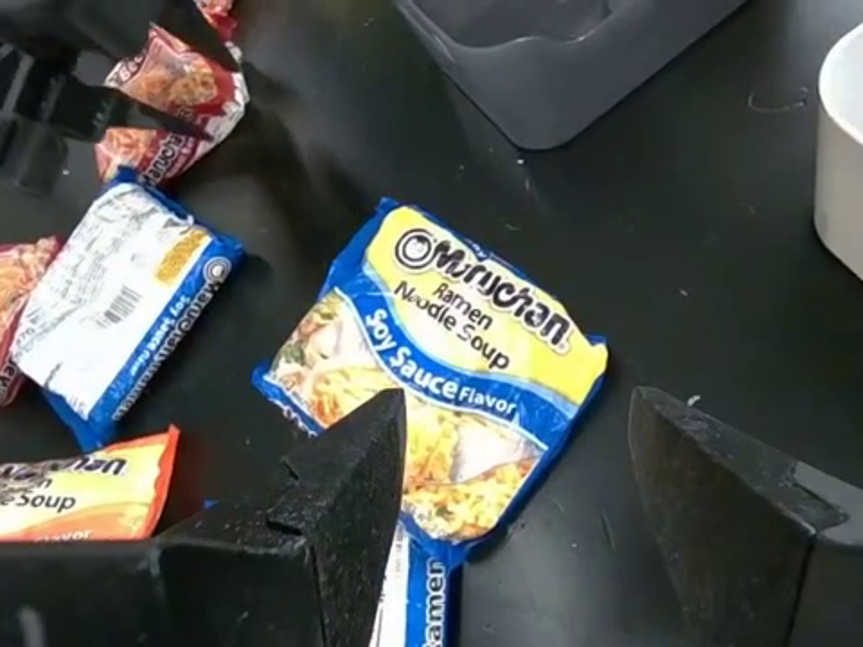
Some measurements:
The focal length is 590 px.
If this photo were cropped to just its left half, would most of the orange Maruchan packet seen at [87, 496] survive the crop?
yes

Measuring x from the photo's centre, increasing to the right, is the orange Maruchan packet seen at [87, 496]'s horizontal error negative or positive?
negative

